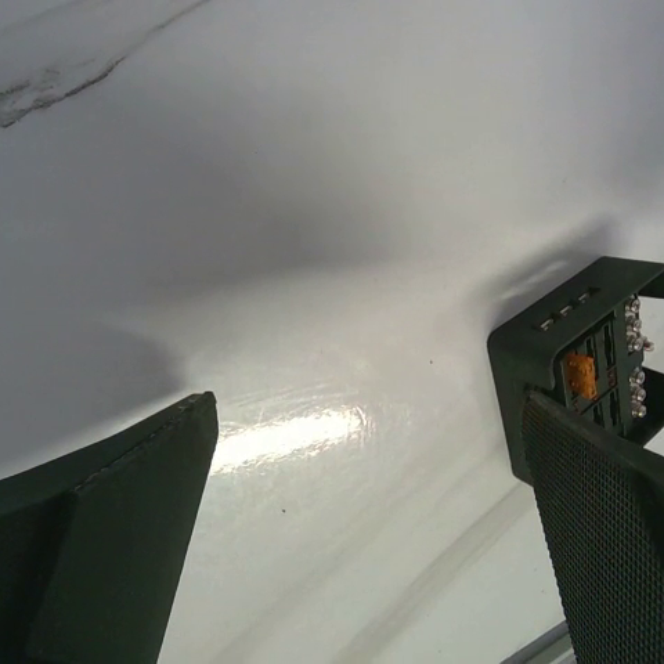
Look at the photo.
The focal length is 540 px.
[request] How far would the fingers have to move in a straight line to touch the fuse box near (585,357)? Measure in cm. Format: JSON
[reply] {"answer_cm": 11.8}
